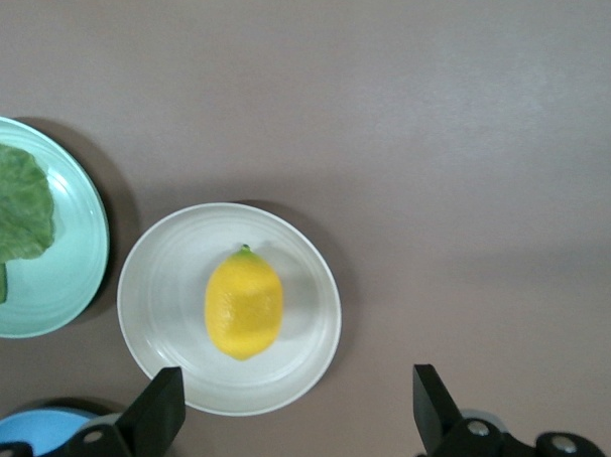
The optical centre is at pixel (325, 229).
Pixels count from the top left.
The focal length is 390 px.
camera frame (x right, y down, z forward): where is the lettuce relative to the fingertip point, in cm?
(-25.7, -8.9, 18.2)
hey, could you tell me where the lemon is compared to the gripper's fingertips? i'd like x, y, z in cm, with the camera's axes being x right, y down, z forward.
(-5.1, -0.3, 13.2)
